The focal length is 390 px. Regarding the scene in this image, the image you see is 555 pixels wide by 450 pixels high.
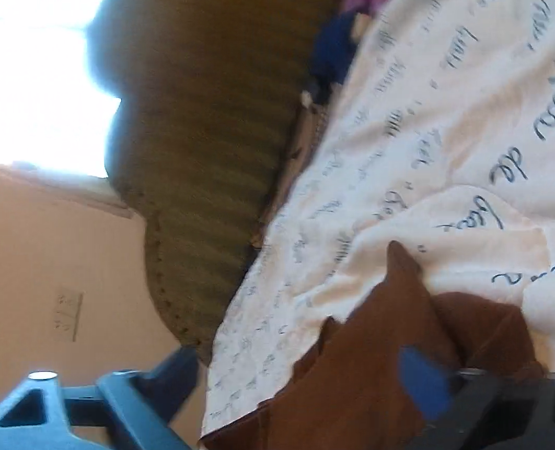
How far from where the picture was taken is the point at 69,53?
3.618 ft

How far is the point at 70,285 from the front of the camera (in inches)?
42.78

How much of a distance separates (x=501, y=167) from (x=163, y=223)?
1.02 meters

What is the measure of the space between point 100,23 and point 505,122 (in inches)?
51.09

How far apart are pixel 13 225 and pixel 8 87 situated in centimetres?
49.6

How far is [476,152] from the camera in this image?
172 mm

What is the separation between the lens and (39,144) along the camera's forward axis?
1097mm

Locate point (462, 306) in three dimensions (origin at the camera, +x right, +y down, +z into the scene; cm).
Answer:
(7.5, 3.2, 14.4)

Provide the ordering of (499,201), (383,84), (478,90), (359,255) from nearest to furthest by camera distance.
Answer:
1. (499,201)
2. (478,90)
3. (359,255)
4. (383,84)

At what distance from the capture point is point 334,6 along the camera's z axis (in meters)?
1.14

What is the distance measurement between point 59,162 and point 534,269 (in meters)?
1.29

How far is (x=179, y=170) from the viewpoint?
1.08 metres

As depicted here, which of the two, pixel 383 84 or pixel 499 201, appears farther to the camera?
pixel 383 84

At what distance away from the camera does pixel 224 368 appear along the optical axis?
0.62 m

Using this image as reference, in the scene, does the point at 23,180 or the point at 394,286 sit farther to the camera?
the point at 23,180

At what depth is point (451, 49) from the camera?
21.5cm

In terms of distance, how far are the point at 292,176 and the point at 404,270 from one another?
80.0 cm

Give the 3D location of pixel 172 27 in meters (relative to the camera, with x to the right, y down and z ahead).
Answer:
(-0.330, -0.616, 1.075)

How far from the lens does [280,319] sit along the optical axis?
41.9 centimetres

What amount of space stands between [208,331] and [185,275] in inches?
7.00

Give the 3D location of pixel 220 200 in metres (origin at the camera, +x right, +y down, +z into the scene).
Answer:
(-0.160, -0.071, 1.098)

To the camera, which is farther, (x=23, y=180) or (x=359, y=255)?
(x=23, y=180)

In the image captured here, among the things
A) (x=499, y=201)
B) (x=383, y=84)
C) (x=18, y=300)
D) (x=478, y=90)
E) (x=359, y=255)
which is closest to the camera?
(x=499, y=201)
